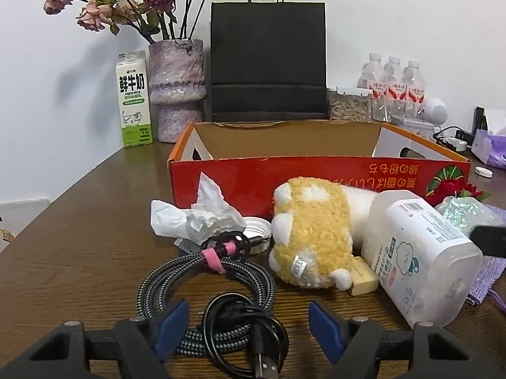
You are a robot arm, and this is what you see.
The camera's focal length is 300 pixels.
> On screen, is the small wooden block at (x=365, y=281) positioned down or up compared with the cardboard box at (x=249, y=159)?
down
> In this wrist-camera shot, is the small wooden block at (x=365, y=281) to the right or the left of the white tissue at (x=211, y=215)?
right
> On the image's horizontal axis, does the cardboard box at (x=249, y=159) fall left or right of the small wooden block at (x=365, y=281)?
left
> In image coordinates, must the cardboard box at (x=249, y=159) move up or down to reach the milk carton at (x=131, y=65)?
up
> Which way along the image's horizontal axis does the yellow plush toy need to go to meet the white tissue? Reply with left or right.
left
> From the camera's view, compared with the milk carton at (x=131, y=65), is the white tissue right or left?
right
